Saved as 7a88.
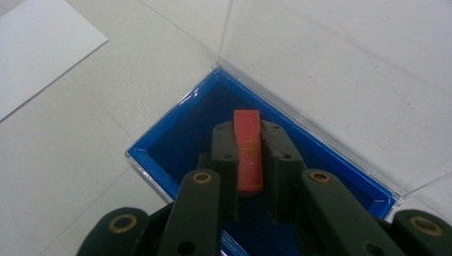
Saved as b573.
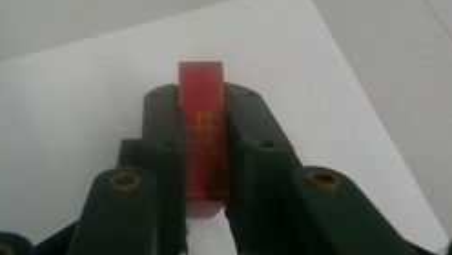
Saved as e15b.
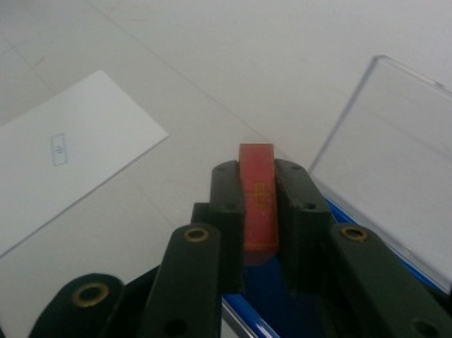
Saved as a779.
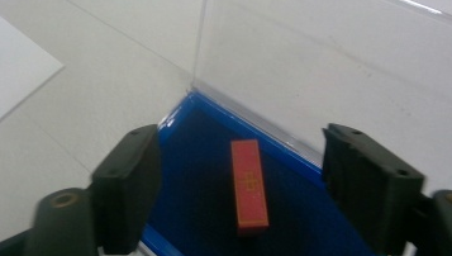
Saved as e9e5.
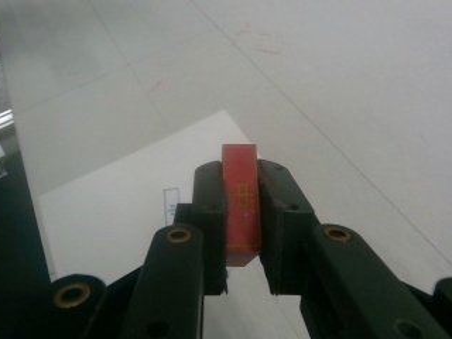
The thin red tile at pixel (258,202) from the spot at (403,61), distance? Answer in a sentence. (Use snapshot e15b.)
It's about 24.6 centimeters.
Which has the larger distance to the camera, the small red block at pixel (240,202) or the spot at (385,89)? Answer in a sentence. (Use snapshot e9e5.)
That would be the spot at (385,89).
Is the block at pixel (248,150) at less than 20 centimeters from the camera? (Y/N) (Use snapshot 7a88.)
Y
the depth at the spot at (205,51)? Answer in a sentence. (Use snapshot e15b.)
The spot at (205,51) sits about 28.3 centimeters away.
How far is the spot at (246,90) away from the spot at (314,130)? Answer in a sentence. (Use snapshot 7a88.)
They're about 5.3 centimeters apart.
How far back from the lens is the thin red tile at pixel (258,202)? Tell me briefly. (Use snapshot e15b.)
Roughly 9.3 centimeters.
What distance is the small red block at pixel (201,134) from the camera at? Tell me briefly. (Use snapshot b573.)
9.4 centimeters, roughly.
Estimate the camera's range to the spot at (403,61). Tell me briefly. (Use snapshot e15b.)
Roughly 26.3 centimeters from the viewpoint.
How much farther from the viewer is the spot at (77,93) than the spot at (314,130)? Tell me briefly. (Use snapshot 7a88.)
2.4 centimeters farther.
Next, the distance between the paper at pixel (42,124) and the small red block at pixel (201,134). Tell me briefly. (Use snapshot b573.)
Straight line: 6.0 centimeters.
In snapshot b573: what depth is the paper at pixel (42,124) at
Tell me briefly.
Somewhere near 12.1 centimeters.
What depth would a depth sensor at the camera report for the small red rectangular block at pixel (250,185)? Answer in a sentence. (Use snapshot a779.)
I'd estimate 11.0 centimeters.
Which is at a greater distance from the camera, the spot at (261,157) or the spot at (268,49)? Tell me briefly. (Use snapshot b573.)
Probably the spot at (268,49).
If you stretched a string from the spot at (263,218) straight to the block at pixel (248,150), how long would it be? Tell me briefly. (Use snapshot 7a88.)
~5.1 centimeters
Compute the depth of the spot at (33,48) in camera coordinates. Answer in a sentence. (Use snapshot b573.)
The depth is 12.8 centimeters.
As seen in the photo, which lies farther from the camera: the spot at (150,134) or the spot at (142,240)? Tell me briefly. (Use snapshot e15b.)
Looks like the spot at (150,134).
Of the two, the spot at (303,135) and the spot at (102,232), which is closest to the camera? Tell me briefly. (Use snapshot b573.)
Looks like the spot at (102,232).
